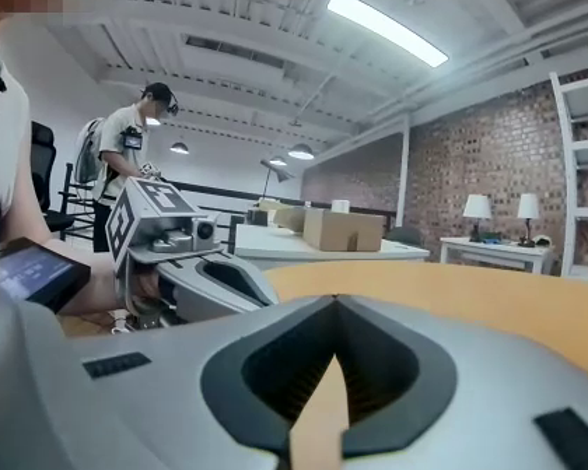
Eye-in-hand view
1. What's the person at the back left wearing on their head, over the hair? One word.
Cap
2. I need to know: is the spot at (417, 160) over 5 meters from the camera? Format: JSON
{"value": false}
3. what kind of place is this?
An indoor office or workshop space
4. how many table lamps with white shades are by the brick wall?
Two
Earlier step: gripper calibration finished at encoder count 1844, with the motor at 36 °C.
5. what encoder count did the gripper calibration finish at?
It finished at an encoder count of 1844.
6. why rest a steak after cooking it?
Resting lets the juices settle back into the meat so fewer run out when you cut it.
